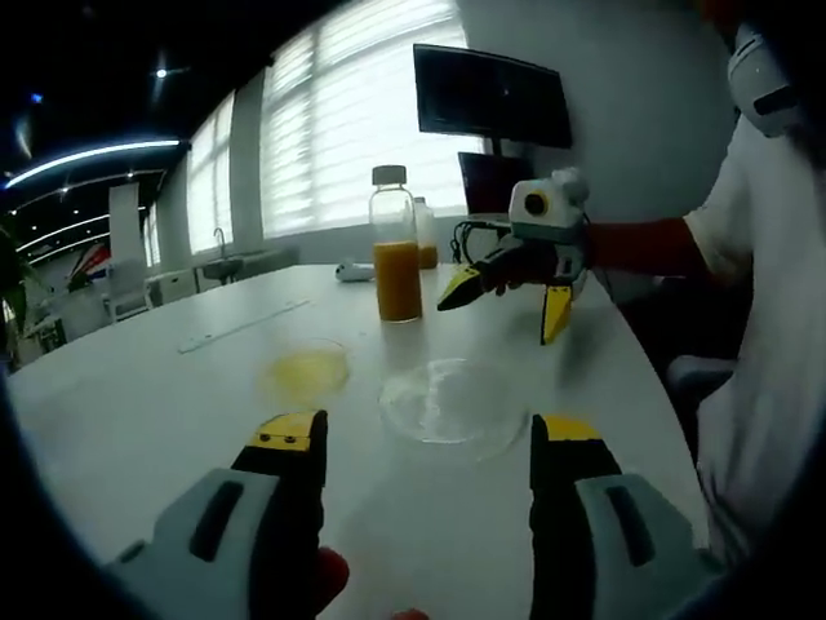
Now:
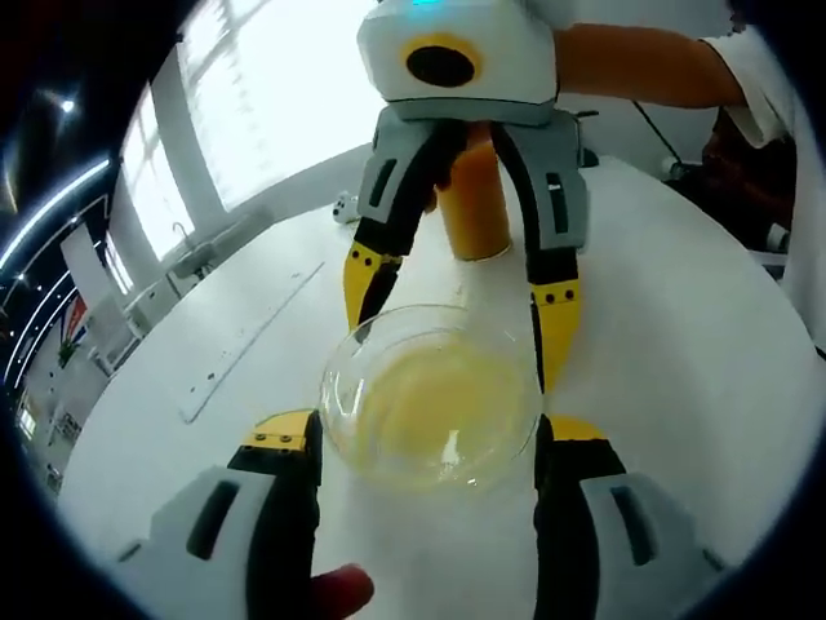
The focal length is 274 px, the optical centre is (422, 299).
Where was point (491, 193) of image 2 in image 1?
[406, 277]
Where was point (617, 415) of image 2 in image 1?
[385, 404]
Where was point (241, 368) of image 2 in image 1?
[228, 337]
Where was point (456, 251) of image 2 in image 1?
[378, 312]
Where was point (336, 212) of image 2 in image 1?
[337, 271]
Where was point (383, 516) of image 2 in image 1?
[250, 402]
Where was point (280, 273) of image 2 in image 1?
[279, 299]
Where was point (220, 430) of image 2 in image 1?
[198, 359]
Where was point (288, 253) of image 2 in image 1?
[292, 289]
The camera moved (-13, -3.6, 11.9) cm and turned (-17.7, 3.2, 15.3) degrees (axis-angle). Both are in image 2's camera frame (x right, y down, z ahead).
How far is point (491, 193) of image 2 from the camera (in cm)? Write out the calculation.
Same point in image 1: (406, 277)
Lens distortion: too large to triangulate
Depth ≈ 23.5 cm
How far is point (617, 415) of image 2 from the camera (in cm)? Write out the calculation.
Same point in image 1: (385, 404)
Lens distortion: too large to triangulate
Depth ≈ 10.7 cm
